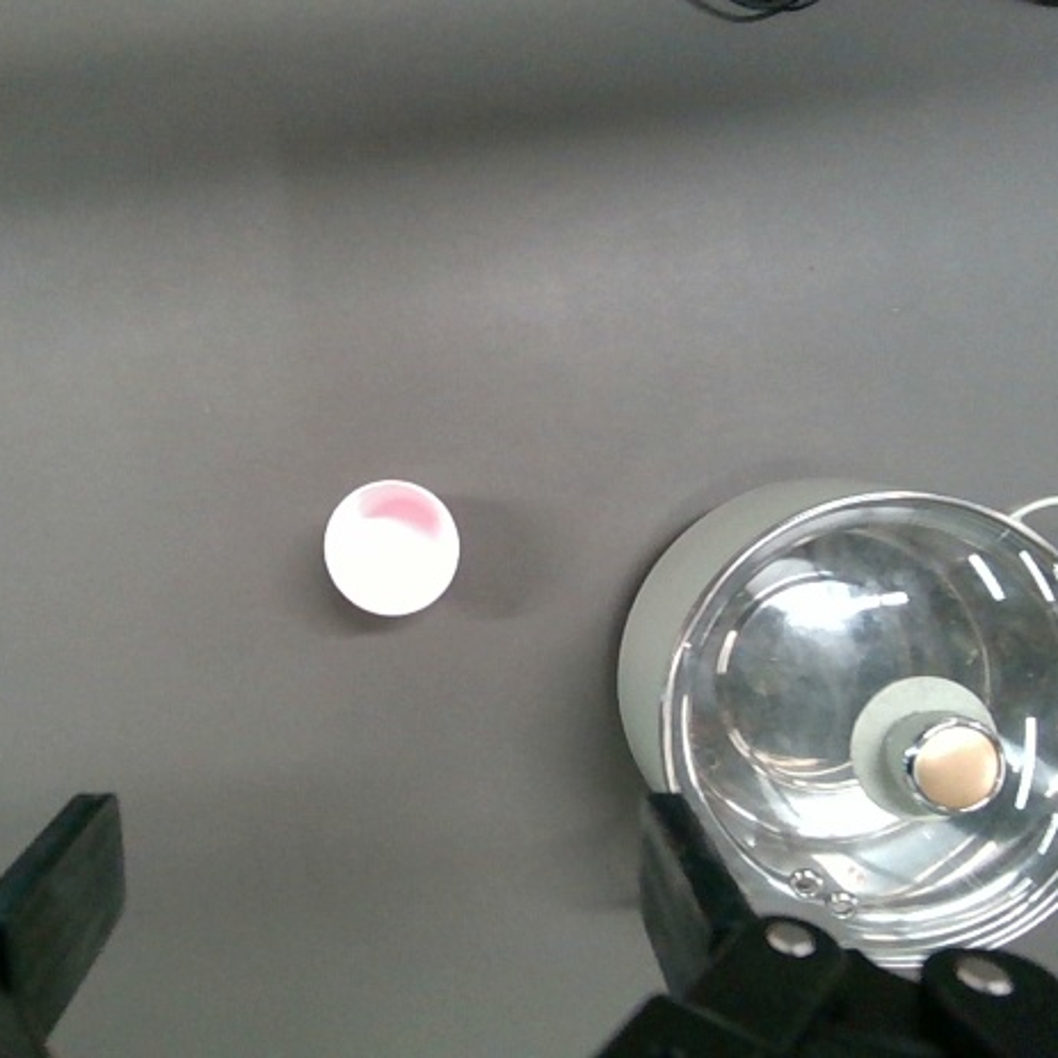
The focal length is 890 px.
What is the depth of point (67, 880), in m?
0.13
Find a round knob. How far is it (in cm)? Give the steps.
Position in the image: (956, 759)
Edge pixels: (923, 799), (991, 731)
Apparent size = √((991 - 923)² + (799 - 731)²) = 96 px
Physical size ≈ 4.2 cm
Distance from the camera = focal length × physical size / apparent size = 890 × 4.2 / 96 = 38.9 cm
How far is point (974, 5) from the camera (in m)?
0.55
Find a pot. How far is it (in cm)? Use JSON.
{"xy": [915, 636], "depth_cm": 52.9}
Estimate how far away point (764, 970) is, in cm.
10.0
